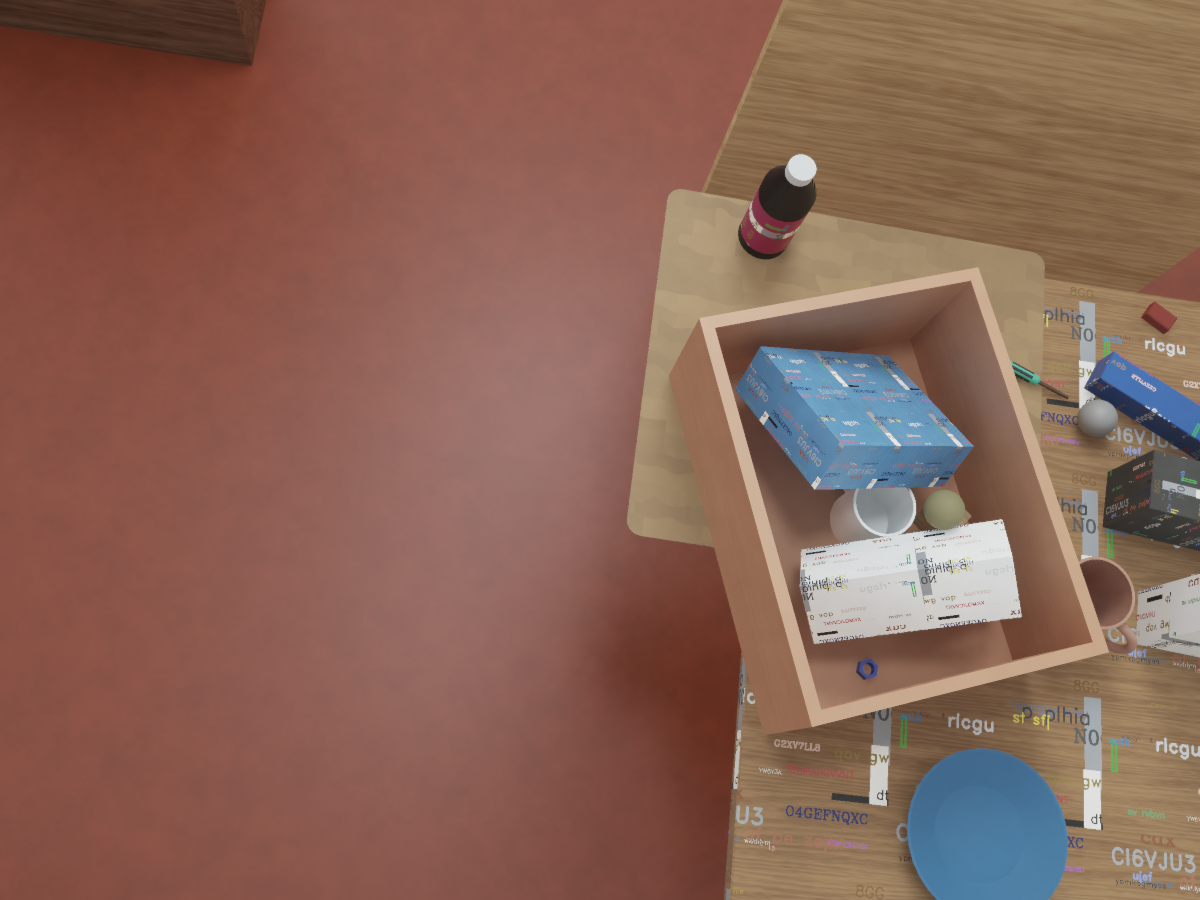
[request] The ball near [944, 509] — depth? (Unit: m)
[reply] About 1.16 meters.
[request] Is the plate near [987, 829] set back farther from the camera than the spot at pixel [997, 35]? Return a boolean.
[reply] False
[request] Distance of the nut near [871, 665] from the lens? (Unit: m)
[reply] About 1.26 meters.
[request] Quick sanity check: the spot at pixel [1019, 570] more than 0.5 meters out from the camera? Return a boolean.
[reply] True
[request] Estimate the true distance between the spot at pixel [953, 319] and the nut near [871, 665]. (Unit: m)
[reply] About 0.38 meters.
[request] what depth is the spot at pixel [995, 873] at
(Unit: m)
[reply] About 1.22 meters.
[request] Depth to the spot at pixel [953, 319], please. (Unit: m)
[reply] About 1.26 meters.
